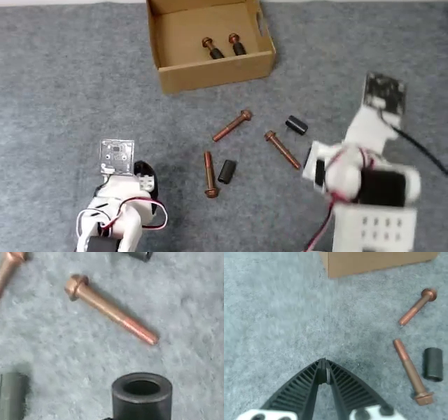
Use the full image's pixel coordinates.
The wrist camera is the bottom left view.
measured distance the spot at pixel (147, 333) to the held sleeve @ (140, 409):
143 mm.
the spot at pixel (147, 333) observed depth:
249 mm.
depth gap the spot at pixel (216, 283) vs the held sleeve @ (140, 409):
138 mm.
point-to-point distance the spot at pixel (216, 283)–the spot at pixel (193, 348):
48 mm.
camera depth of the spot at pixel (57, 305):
275 mm.
